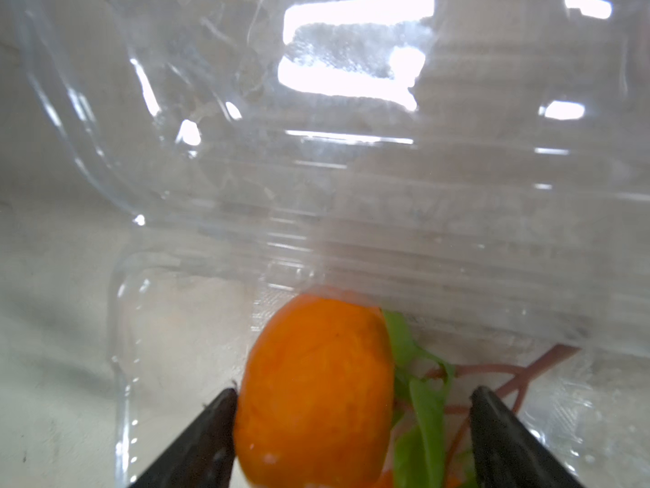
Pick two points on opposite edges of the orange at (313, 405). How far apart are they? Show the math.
Real span ~ 4.3 cm
Edges: (239, 394), (391, 417)
Span in the image = sqrt((391 - 239)**2 + (417 - 394)**2) = 154 px
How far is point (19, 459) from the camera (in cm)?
19.0
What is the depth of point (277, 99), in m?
0.133
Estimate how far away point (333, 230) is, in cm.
13.2
